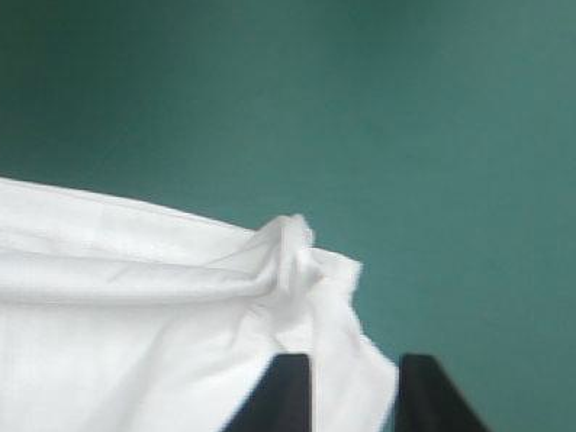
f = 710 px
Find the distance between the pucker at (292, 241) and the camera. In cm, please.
Roughly 32.7 cm from the viewpoint.

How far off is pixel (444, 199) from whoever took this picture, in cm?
Roughly 34.8 cm from the viewpoint.

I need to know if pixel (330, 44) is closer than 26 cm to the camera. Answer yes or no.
no

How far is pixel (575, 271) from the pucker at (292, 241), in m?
About 0.138 m apart.

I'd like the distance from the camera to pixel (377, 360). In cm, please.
Roughly 32.2 cm from the viewpoint.

